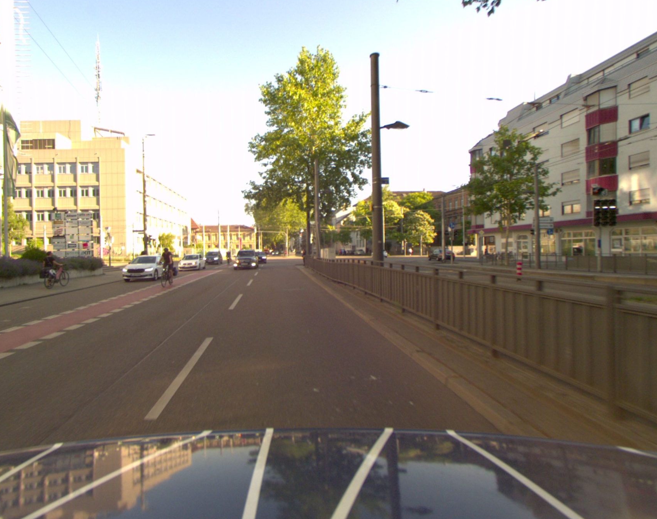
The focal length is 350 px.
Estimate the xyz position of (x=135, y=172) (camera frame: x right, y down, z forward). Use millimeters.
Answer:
(-40261, -17925, 66605)

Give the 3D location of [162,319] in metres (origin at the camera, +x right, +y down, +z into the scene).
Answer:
(-4.22, 1.51, 8.26)

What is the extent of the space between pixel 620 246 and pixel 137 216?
73158mm

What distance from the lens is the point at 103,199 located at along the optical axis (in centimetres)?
6176

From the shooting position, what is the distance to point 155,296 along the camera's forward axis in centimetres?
1234

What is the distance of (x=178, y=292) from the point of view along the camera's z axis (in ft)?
44.9

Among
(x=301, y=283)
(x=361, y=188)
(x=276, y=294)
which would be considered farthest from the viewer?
(x=361, y=188)

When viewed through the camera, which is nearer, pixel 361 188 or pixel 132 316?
pixel 132 316

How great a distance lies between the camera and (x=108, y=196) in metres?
62.0

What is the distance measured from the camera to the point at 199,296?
12343mm

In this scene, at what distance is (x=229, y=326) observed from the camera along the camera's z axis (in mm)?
7464

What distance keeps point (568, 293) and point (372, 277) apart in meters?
9.16

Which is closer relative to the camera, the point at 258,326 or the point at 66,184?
the point at 258,326

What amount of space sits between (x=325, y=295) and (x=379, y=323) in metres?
5.13

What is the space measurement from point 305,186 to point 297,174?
121 cm

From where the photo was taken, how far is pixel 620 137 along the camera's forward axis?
3224 centimetres

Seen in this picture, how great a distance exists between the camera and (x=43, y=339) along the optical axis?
6290mm

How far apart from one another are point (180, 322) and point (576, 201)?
38784 millimetres

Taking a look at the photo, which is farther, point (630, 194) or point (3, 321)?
point (630, 194)

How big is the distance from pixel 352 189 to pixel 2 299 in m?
21.2

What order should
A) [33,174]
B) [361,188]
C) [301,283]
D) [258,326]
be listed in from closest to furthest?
[258,326] < [301,283] < [361,188] < [33,174]

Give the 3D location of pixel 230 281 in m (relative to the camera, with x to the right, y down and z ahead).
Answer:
(-5.20, 1.16, 17.53)

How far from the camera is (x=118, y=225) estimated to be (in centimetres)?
5473
